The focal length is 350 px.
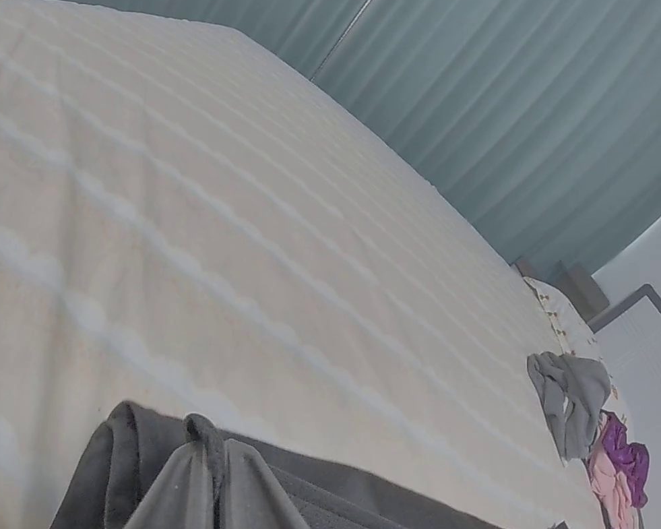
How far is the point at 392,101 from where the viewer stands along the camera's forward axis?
145.6 cm

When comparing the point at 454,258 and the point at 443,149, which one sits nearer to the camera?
the point at 454,258

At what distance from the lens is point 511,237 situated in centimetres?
176.9

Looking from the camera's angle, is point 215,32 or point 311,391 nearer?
point 311,391

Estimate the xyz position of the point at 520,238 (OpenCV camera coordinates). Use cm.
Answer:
(97.1, -12.8, 177.4)

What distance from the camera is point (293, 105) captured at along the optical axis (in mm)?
712

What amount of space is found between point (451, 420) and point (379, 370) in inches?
4.19

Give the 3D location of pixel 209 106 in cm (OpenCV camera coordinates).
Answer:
(-14.5, -20.4, 40.7)

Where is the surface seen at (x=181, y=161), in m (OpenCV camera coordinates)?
(-0.127, -0.093, 0.283)

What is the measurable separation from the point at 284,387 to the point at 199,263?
98 mm

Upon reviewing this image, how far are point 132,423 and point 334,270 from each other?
248mm

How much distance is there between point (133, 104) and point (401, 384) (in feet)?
1.203

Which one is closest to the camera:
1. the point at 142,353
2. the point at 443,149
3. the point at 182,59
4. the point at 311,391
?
the point at 142,353

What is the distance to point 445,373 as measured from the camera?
380 millimetres

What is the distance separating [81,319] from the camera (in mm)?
138

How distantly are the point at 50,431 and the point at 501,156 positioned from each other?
1.791 m

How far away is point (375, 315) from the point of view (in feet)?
1.145

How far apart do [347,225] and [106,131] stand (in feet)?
0.959

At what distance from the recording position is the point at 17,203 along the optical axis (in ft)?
0.465

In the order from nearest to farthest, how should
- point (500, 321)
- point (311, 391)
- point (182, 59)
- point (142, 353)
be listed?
point (142, 353) → point (311, 391) → point (182, 59) → point (500, 321)

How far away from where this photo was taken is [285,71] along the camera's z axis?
98.2cm

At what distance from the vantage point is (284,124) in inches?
22.12

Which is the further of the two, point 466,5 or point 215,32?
point 466,5
